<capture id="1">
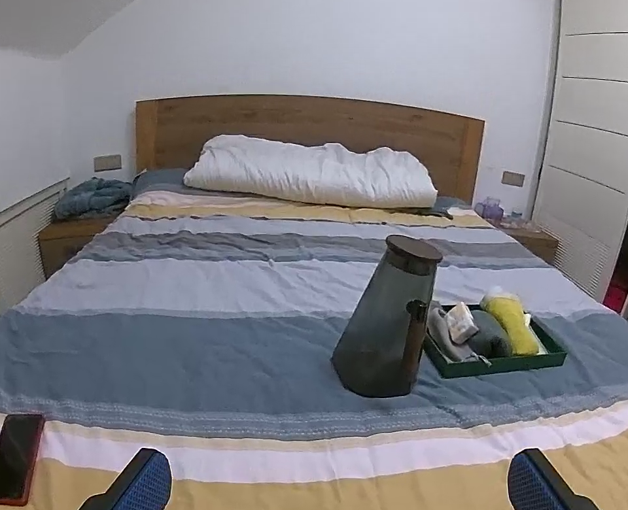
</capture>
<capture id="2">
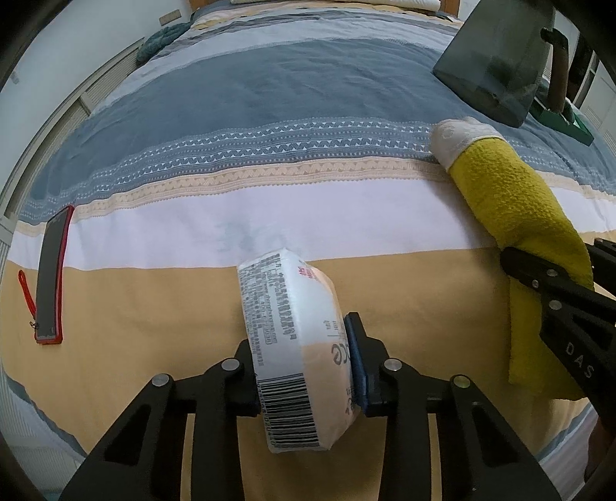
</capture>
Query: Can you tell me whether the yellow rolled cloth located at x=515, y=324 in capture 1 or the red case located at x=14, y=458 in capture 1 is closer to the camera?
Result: red case
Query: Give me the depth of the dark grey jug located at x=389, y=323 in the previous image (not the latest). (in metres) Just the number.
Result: 0.56
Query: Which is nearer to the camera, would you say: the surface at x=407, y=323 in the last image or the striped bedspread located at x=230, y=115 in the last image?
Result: surface at x=407, y=323 in the last image
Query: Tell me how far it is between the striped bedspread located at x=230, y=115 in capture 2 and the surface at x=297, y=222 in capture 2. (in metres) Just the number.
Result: 0.14
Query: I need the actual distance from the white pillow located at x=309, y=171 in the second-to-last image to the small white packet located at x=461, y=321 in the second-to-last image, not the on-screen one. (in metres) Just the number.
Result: 1.07
